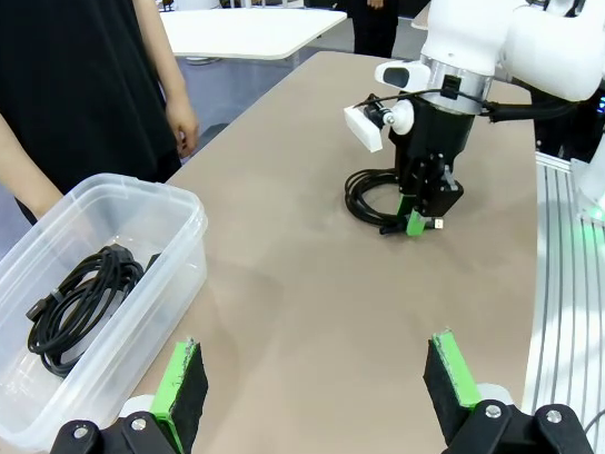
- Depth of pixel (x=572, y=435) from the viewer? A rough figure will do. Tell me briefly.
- Roughly 74 mm from the viewpoint.
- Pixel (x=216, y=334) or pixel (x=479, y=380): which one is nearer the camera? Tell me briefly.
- That's pixel (x=479, y=380).
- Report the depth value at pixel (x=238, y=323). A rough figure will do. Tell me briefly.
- Depth: 456 mm.
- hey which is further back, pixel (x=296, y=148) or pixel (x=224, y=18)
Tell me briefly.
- Pixel (x=224, y=18).
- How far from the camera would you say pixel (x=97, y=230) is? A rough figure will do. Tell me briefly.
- I'd estimate 517 mm.
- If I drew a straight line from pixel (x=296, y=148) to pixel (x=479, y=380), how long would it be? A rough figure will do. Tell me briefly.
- Around 491 mm.
